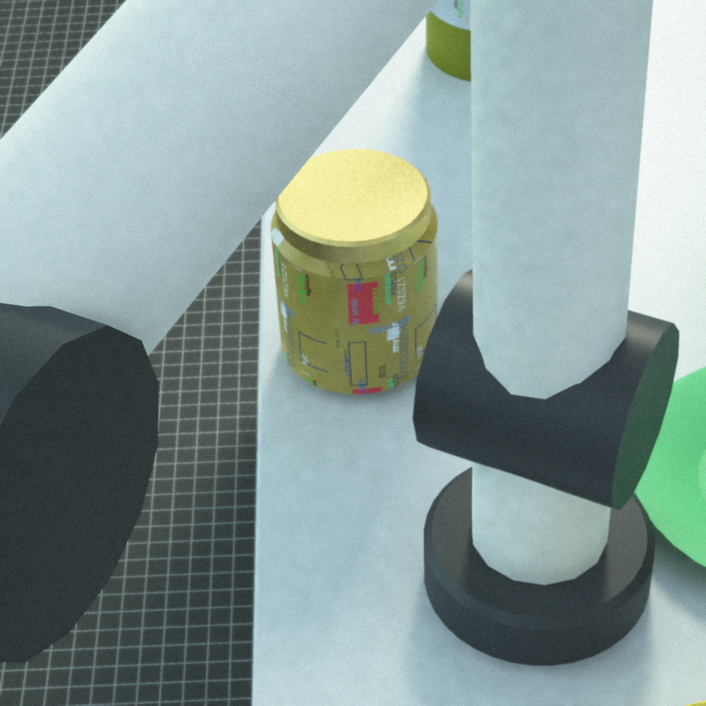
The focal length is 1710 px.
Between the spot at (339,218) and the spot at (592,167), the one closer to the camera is the spot at (592,167).
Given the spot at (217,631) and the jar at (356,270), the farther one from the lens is the spot at (217,631).
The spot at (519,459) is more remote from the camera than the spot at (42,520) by 13 inches.
